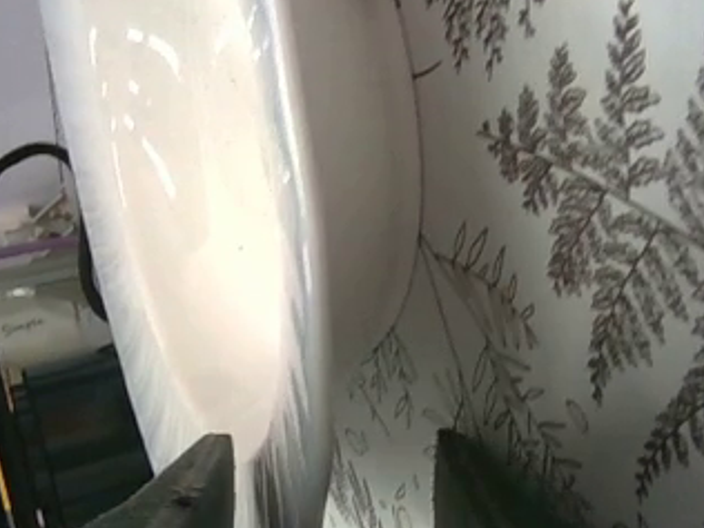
which nearer the surface at <177, 346> vs the surface at <395, 328>:
surface at <395, 328>
camera range to the surface at <629, 497> (mm):
109
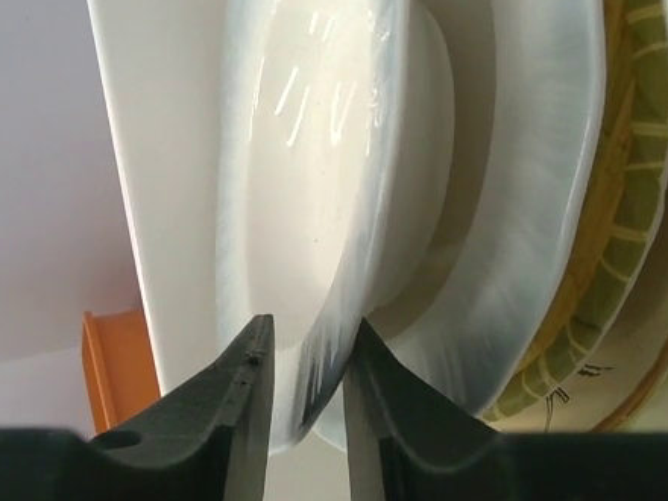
which nearer the surface at <237, 418> vs the surface at <85, 254>:
surface at <237, 418>
camera range to the surface at <252, 459> (mm):
102
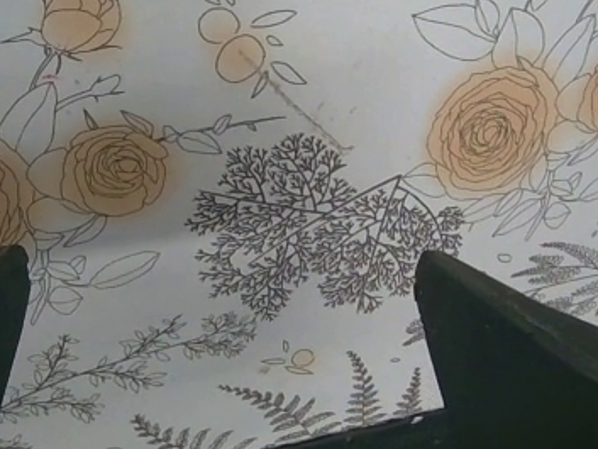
which nearer the surface at <344, 14> vs the surface at <299, 260>:
surface at <344, 14>
camera range to the surface at <55, 41> (mm):
145
